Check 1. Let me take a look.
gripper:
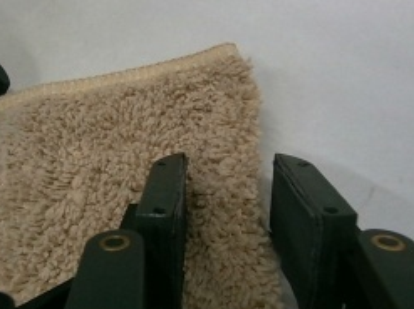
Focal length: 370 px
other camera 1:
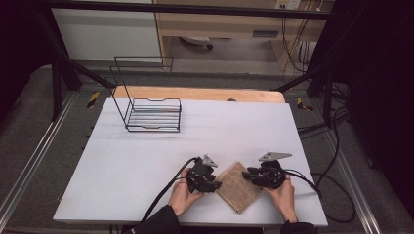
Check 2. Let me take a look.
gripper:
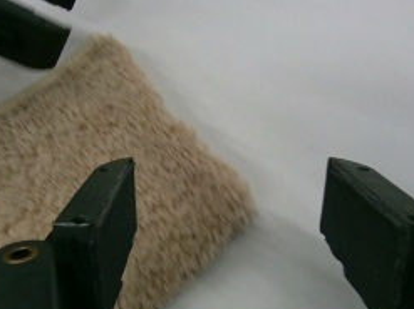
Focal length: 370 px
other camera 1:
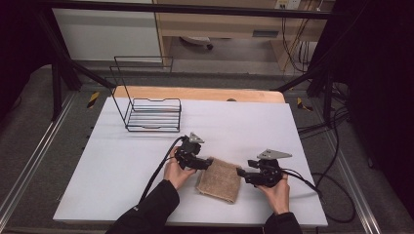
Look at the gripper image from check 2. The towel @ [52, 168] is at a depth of 17.2 cm.
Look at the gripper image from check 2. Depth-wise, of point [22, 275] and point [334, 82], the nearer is point [22, 275].
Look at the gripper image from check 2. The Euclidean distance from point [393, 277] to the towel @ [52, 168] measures 15.1 cm.
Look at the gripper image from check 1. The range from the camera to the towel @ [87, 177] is 10.7 cm.
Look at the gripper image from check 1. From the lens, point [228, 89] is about 11.3 cm away.
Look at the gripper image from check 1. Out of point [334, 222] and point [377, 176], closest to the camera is point [334, 222].
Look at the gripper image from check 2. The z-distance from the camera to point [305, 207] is 14.0 cm.
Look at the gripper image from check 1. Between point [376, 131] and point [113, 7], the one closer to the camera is point [376, 131].
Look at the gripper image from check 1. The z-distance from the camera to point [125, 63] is 15.6 cm.
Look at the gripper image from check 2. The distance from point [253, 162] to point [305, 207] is 2.9 cm.
